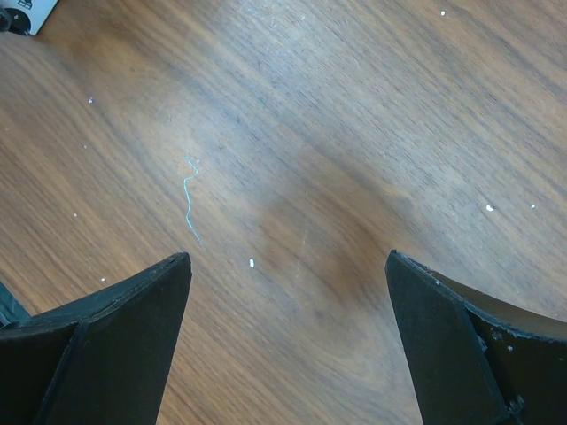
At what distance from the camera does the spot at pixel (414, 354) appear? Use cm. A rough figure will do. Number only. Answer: 12
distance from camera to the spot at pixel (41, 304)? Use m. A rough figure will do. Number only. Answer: 0.26
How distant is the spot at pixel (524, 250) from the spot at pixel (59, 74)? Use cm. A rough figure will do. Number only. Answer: 31
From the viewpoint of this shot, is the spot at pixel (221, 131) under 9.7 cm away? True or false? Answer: false
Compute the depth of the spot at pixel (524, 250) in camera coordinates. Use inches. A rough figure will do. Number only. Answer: 7
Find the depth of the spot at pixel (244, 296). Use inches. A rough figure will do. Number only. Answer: 9
